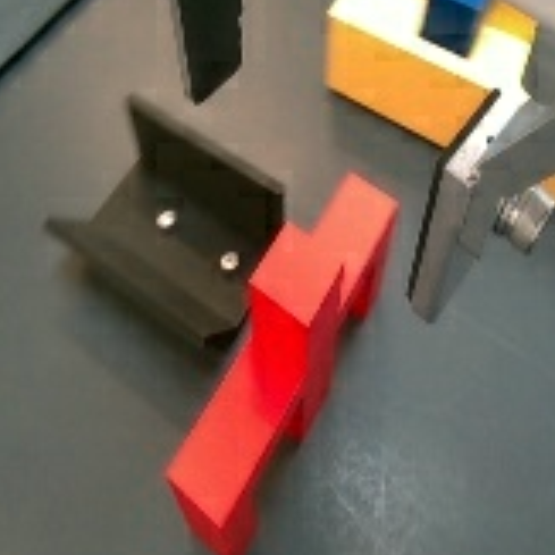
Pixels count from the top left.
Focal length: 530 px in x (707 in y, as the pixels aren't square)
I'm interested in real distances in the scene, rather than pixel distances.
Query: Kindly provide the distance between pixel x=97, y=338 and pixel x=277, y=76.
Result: about 210 mm
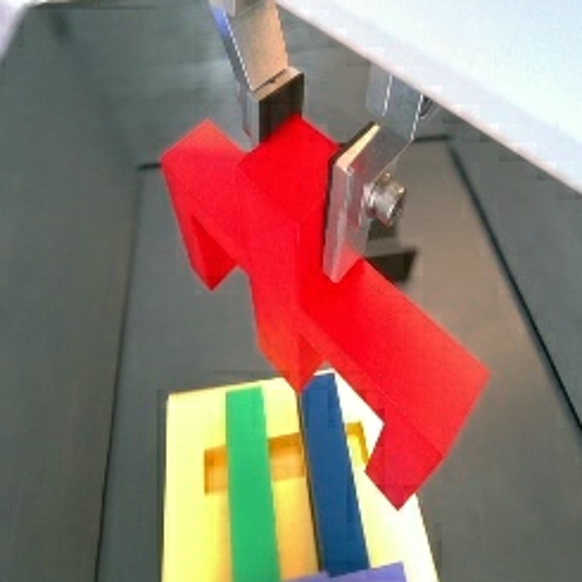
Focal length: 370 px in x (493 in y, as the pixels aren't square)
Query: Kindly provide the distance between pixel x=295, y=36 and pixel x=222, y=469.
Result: about 524 mm
